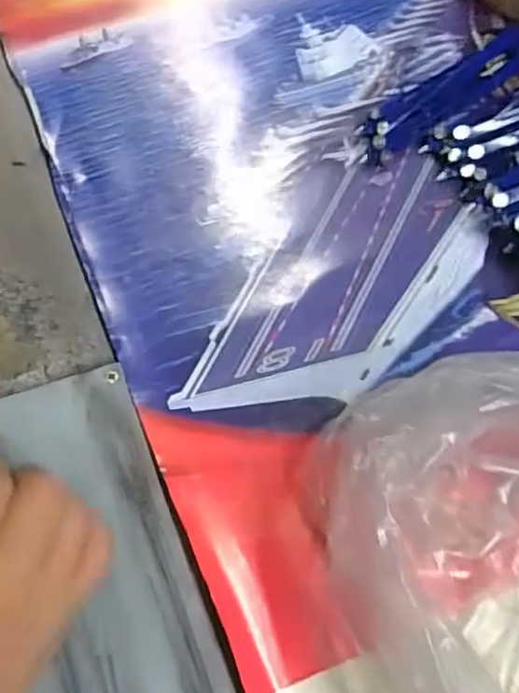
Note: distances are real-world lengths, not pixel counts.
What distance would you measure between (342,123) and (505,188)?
0.333 ft

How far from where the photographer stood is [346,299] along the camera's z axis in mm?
350

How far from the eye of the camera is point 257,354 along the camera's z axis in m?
0.331

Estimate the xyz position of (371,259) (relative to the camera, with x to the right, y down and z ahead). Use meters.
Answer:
(0.059, -0.052, 0.362)

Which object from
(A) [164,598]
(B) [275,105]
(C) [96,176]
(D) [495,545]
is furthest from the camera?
(B) [275,105]

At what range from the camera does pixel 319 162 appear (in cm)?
38.1

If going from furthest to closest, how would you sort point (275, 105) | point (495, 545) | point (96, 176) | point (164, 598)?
point (275, 105), point (96, 176), point (495, 545), point (164, 598)

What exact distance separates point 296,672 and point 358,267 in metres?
0.209

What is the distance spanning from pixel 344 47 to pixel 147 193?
17.2cm

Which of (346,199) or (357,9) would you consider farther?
(357,9)

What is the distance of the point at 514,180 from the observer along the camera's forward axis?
0.367 meters

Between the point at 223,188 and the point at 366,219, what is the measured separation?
0.086 meters

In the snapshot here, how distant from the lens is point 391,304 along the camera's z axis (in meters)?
0.356

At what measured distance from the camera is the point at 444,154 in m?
0.384

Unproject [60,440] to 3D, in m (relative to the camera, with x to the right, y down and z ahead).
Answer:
(-0.102, 0.046, 0.288)

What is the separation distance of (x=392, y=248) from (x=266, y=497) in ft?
0.532

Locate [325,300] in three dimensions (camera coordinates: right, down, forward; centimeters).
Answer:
(3.1, -2.8, 34.8)

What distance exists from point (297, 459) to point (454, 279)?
0.457 feet

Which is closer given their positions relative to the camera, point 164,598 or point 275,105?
point 164,598

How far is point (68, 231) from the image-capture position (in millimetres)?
336

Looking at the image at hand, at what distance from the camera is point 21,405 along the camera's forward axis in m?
0.289

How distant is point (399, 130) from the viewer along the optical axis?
0.387 meters

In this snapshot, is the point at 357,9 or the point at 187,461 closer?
the point at 187,461
